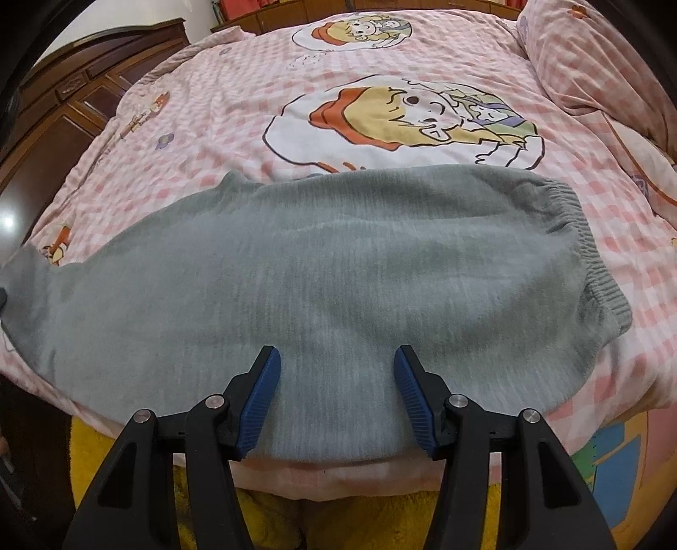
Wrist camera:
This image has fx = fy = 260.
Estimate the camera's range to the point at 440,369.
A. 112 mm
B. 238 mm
A
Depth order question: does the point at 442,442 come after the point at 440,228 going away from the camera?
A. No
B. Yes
A
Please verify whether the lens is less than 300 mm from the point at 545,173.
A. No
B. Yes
B
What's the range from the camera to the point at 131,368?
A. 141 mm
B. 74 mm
A
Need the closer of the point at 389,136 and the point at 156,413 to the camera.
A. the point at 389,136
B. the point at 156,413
B
